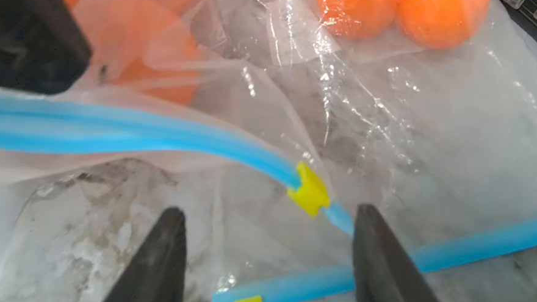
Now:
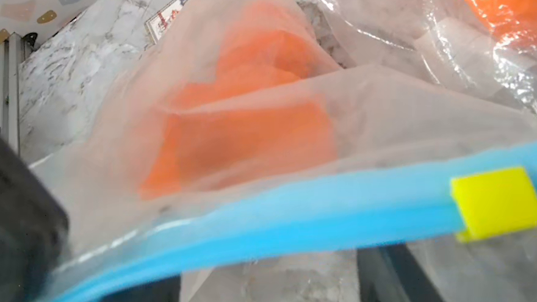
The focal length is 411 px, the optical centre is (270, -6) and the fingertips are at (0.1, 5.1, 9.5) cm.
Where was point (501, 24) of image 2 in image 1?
[333, 10]
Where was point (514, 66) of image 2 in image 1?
[328, 43]
